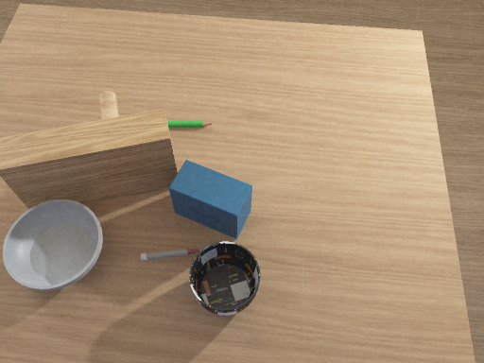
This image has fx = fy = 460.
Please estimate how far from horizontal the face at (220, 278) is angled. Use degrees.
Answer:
0
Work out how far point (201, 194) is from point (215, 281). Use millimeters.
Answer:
120
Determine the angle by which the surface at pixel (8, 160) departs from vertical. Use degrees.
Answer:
90
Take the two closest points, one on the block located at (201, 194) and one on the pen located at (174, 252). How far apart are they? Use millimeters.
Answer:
35
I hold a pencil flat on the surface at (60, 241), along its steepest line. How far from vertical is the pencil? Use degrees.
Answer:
90
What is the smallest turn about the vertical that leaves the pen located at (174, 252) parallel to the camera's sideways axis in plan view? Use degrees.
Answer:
7
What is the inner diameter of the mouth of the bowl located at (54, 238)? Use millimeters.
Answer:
121
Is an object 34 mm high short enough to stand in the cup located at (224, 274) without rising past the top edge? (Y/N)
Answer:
Y
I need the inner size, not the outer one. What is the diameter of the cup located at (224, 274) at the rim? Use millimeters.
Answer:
84
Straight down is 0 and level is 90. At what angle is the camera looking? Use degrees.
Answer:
30
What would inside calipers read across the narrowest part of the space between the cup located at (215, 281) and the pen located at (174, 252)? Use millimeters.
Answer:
27
